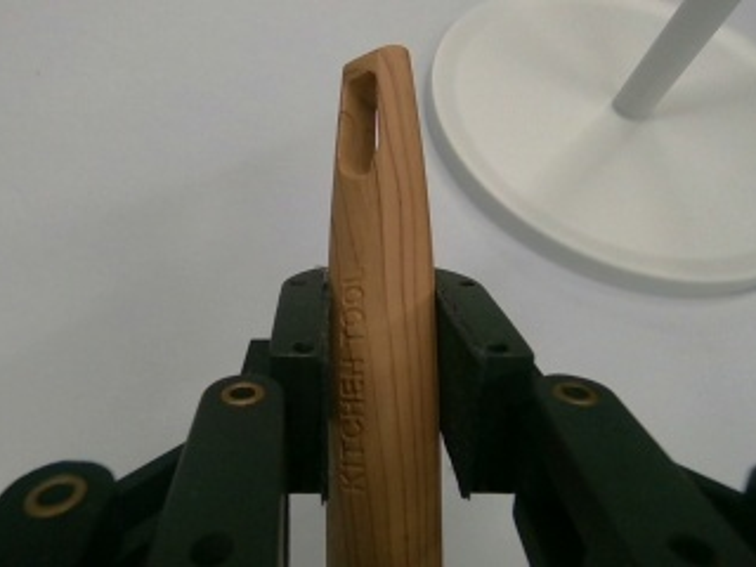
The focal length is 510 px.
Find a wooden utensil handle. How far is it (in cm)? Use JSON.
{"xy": [383, 490], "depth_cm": 8.3}
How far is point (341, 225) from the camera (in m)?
0.092
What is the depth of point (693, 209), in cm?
23.4
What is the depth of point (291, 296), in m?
0.094
